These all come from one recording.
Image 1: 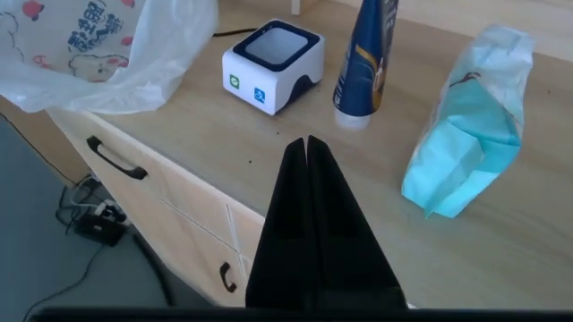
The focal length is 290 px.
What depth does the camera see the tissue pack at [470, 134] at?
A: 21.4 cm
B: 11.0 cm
A: 21.4 cm
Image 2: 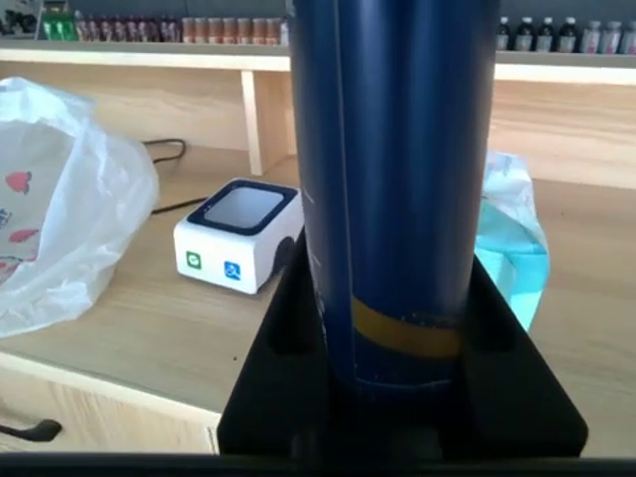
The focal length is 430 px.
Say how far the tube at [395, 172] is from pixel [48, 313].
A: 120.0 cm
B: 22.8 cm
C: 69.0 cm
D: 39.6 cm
D: 39.6 cm
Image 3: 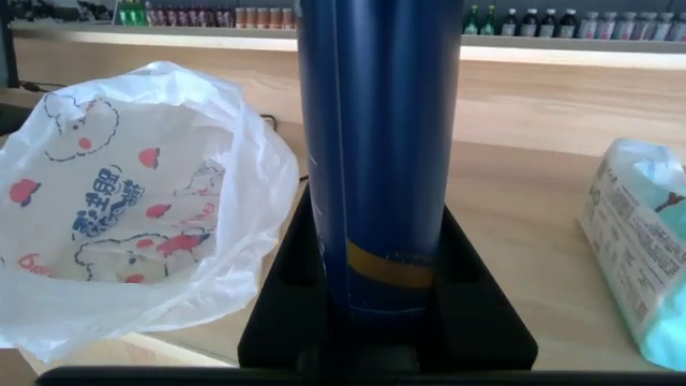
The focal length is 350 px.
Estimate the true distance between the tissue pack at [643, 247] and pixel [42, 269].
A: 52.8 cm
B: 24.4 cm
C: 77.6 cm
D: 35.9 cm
A: 52.8 cm
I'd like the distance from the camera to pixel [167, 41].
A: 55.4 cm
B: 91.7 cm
A: 55.4 cm
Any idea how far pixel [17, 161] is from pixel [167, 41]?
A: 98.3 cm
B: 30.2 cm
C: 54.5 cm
B: 30.2 cm
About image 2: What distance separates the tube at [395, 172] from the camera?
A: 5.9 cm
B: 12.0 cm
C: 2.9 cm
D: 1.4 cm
A: 5.9 cm
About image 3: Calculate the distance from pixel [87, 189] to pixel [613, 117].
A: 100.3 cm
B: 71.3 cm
B: 71.3 cm
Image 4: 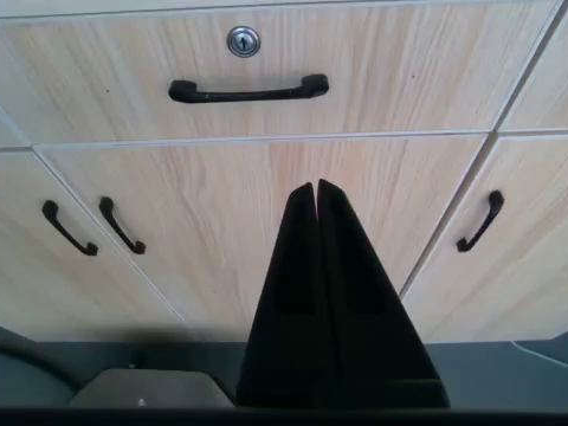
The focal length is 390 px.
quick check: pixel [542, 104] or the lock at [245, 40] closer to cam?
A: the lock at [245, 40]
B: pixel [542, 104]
A: the lock at [245, 40]
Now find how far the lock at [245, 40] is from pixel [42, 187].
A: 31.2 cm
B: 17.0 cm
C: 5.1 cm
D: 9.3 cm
A: 31.2 cm
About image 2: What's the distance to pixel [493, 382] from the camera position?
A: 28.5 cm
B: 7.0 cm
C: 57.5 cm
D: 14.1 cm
B: 7.0 cm
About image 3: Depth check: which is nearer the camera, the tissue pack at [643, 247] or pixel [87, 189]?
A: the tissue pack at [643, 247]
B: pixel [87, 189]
A: the tissue pack at [643, 247]
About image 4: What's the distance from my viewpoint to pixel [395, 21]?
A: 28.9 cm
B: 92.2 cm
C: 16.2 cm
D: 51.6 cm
A: 28.9 cm
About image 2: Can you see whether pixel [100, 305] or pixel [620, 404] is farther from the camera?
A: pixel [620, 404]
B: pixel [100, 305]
B: pixel [100, 305]
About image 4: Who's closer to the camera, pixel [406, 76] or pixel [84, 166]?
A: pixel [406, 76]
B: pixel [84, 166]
A: pixel [406, 76]
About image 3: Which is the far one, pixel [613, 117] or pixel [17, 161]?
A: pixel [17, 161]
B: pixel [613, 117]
B: pixel [613, 117]
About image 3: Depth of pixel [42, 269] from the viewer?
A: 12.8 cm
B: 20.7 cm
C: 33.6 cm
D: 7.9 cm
C: 33.6 cm
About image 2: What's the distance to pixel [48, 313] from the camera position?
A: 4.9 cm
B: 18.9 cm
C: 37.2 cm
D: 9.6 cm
C: 37.2 cm
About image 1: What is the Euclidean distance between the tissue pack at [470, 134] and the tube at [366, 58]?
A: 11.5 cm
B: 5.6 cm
A: 11.5 cm
